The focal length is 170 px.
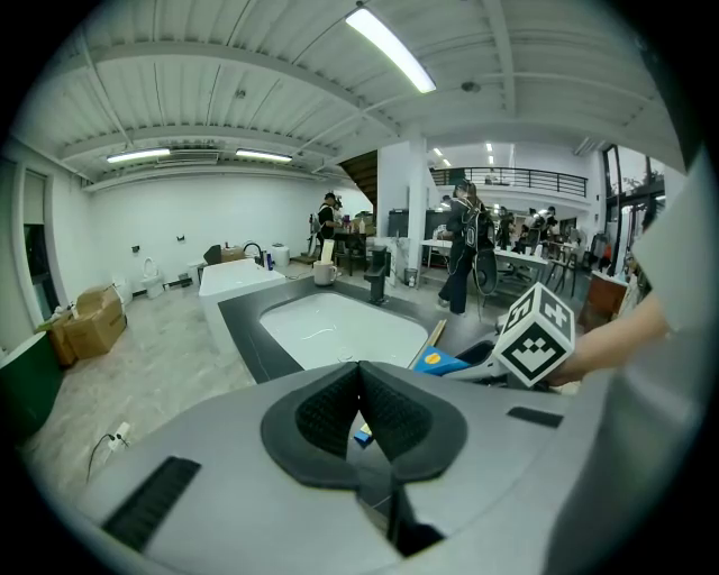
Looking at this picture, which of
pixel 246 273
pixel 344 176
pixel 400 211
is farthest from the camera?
pixel 344 176

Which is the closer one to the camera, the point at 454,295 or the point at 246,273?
the point at 246,273

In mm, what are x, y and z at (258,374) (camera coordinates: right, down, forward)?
(-182, 171, 265)

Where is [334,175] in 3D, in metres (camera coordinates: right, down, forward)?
(-0.708, -3.244, 4.621)

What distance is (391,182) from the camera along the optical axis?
3.239 metres

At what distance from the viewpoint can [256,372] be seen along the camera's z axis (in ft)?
0.886

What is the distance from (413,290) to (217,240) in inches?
175.54

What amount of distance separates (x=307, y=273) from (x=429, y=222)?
265.6 cm

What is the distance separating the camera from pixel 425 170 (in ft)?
8.148

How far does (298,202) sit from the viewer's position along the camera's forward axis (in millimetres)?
4559

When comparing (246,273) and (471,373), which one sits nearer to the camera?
(471,373)

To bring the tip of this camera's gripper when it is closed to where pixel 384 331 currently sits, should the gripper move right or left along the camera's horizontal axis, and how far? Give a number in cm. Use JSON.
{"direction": "right", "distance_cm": 6.1}

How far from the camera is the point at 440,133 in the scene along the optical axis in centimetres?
211.4

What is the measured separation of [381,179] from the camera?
315.2 cm

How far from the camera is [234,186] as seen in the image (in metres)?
3.235

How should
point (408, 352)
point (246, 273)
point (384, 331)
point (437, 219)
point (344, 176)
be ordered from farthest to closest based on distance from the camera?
point (344, 176) → point (437, 219) → point (246, 273) → point (384, 331) → point (408, 352)

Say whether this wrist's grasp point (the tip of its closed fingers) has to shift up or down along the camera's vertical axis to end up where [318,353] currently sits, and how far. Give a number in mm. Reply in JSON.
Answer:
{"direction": "down", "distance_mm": 100}

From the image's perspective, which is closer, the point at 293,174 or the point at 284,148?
the point at 284,148

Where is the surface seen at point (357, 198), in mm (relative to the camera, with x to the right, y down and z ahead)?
(7, -3155, 5945)

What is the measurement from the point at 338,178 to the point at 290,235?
2.394m

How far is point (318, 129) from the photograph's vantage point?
8.042ft

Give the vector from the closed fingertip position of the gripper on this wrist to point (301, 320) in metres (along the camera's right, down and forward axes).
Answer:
(-0.168, 0.056, 0.354)

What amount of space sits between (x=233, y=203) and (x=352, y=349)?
4710mm

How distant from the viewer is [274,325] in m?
0.432

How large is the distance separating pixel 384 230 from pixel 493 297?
2403mm

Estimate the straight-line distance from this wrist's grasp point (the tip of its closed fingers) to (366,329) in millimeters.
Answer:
328

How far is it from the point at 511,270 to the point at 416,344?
9.399 feet
